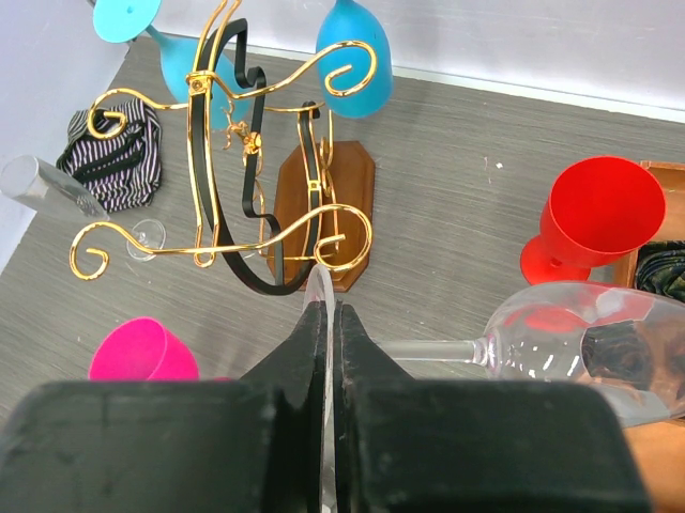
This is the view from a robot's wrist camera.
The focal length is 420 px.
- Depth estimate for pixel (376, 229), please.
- Roughly 551 mm from the viewpoint.
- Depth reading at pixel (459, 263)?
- I'd estimate 510 mm.
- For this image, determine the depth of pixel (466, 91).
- I'd say 577 mm.
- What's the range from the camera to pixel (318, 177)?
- I'd say 544 mm.
